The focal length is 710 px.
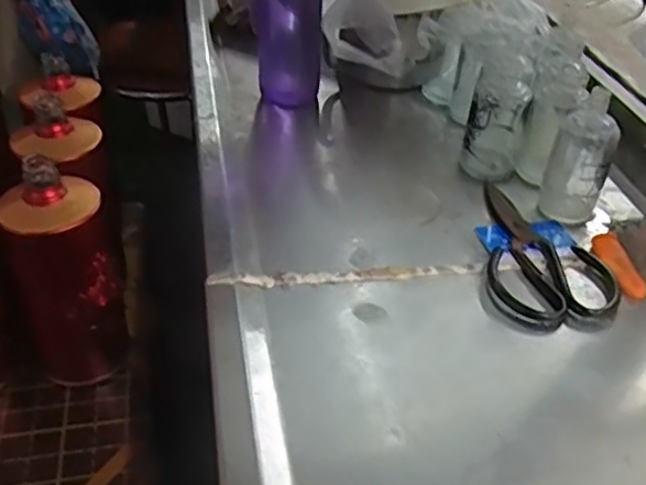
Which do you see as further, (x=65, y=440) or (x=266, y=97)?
(x=266, y=97)

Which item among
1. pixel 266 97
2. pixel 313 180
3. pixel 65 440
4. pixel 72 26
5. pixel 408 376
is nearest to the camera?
pixel 408 376

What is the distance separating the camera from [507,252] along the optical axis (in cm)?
63.6

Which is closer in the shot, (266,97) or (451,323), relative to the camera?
(451,323)

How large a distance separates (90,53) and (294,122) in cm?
85.8

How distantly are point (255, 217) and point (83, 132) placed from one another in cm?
17.6

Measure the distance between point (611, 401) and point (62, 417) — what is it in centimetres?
47.1

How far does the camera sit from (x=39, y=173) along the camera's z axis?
55.6 cm

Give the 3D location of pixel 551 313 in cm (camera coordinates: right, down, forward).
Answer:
(18.3, 5.7, 57.1)

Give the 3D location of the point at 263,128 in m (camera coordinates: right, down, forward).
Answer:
(-0.067, -0.130, 0.809)

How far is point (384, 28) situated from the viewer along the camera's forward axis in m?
0.76

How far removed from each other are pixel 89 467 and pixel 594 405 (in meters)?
0.42

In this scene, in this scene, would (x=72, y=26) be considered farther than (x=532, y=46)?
Yes

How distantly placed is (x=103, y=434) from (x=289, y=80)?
42.8cm

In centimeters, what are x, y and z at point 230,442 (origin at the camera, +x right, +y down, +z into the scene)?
(-5.7, 12.4, 44.1)

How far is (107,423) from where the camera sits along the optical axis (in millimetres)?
613

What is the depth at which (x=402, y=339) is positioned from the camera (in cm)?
55.3

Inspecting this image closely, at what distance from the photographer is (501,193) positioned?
74.1 cm

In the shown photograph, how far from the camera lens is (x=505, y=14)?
80.4cm

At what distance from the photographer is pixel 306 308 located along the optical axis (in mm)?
561

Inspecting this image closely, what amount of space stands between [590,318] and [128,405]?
0.40 m

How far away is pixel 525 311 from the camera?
1.896 ft

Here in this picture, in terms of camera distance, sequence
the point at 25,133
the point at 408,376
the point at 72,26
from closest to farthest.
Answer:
the point at 408,376
the point at 25,133
the point at 72,26
